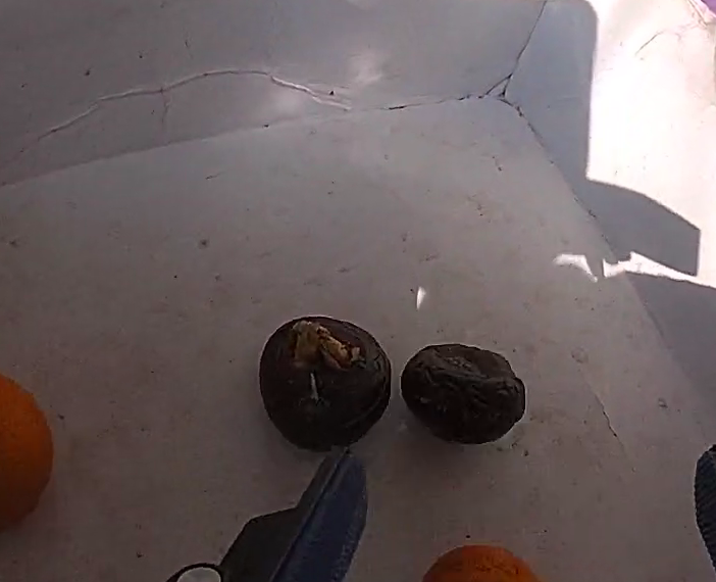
**Of the two, pixel (20, 355) and pixel (482, 290), which one is farther back?**
The farther one is pixel (482, 290).

**What's the distance from my viewpoint to pixel (41, 285) in mm?**
That's 206 mm.

**How far is pixel (482, 290) located from pixel (449, 89) in mm?**
approx 103 mm

